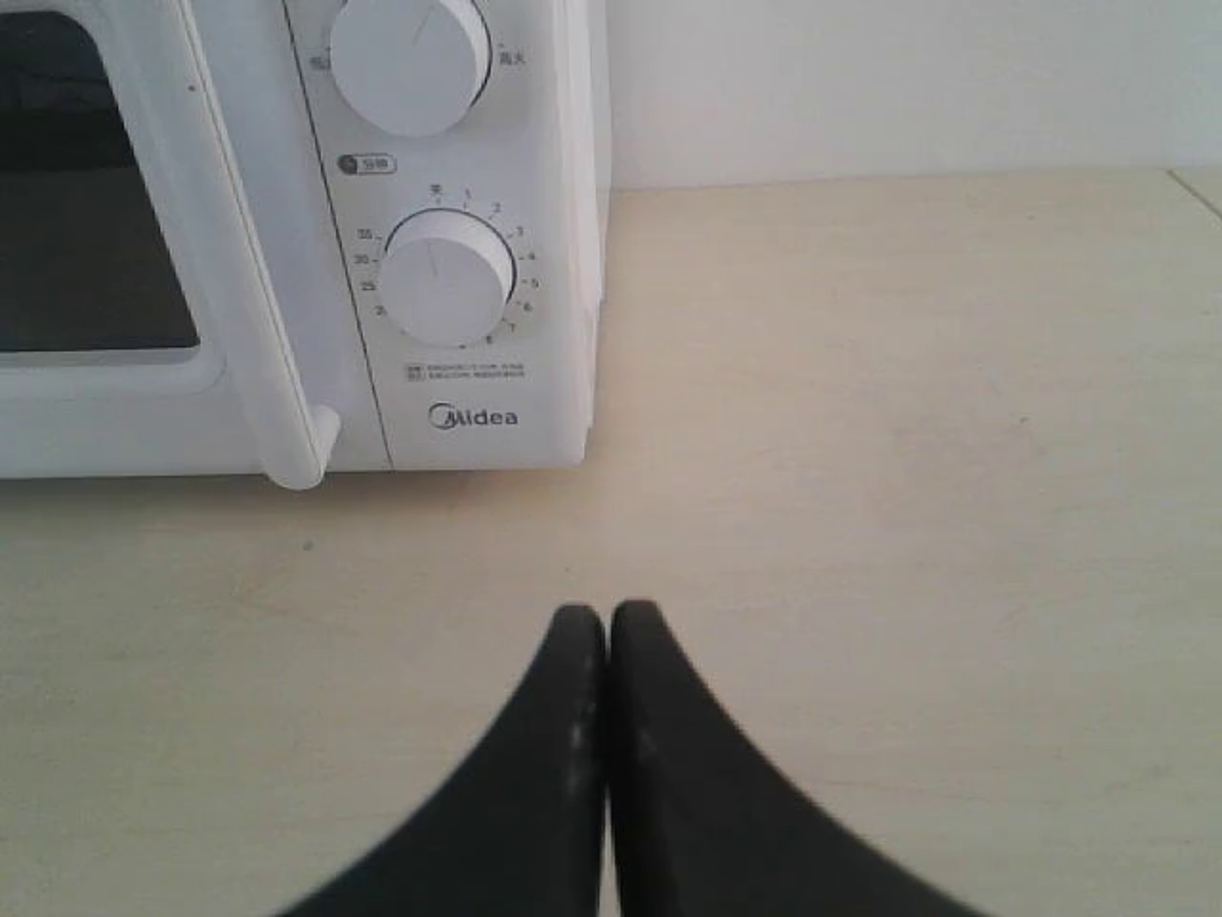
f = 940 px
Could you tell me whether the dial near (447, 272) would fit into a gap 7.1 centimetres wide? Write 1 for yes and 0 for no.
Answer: 1
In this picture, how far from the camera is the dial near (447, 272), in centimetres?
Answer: 31.9 centimetres.
